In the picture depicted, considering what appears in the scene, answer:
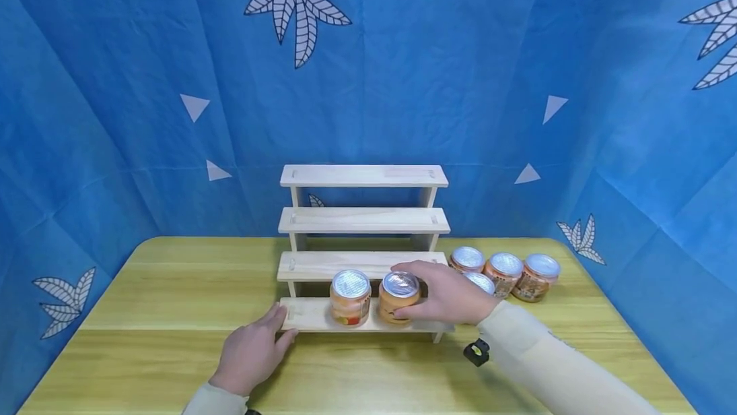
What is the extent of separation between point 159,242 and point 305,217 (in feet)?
1.33

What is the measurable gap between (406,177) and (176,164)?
1.478ft

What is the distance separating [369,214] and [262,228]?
298 millimetres

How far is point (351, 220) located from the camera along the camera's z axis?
58.2 cm

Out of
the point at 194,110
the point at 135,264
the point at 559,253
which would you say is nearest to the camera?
the point at 194,110

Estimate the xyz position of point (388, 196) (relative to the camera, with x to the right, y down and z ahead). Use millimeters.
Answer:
(43, -26, 708)

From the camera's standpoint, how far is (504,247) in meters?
0.78

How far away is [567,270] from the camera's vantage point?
0.74 meters

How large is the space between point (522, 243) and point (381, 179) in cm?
41.4

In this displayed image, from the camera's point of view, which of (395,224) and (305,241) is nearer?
(395,224)

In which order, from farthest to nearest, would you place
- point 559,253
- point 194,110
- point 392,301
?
1. point 559,253
2. point 194,110
3. point 392,301

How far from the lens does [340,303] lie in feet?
1.59

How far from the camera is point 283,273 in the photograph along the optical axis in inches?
21.56

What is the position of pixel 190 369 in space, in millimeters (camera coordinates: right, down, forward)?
(-287, 290, 500)

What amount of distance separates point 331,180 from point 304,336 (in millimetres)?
316

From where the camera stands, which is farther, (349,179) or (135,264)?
(135,264)

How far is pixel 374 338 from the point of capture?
1.903 feet

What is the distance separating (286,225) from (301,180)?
0.310 ft

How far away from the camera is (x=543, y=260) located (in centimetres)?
62.4

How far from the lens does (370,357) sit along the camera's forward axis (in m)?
0.55

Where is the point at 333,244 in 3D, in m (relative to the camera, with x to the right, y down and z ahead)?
(-0.080, 0.093, 0.739)

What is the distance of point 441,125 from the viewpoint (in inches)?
24.05
